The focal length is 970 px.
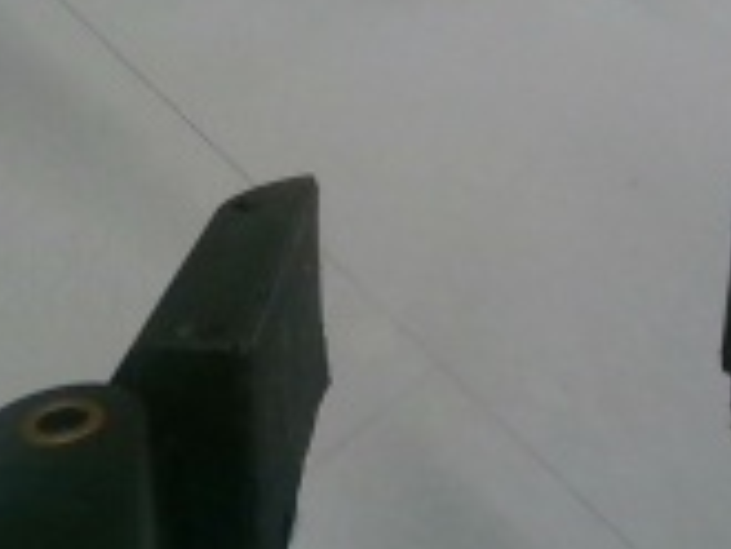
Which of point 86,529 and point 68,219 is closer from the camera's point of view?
point 86,529

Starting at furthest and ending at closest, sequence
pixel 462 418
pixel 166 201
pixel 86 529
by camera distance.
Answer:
1. pixel 166 201
2. pixel 462 418
3. pixel 86 529

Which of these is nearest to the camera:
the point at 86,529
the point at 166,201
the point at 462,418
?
the point at 86,529

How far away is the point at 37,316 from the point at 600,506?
0.380 ft

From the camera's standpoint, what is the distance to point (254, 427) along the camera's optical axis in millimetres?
76

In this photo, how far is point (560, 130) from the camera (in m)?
0.215

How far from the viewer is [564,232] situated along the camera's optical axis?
198mm

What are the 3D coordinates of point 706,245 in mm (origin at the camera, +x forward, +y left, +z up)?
(192, -70, 6)

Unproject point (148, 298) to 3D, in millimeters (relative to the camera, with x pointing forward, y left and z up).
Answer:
(200, 43, -5)

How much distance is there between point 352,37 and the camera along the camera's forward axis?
241 mm

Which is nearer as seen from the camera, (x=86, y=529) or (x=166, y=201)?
(x=86, y=529)

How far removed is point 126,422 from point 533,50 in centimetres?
18.4

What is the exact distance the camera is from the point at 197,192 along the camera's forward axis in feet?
0.707

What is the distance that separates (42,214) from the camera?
0.216 m

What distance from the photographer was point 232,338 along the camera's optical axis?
0.074 metres

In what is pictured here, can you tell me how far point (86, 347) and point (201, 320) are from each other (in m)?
0.125

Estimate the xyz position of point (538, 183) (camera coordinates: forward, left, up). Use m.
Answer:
(0.206, -0.038, 0.020)

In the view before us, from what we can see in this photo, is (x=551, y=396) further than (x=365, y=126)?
No

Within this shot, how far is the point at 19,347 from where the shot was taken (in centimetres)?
19.6

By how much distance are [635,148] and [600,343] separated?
52 millimetres

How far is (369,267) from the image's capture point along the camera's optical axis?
0.650 feet

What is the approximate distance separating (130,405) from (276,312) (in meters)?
0.015

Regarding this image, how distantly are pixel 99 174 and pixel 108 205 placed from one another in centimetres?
1.0
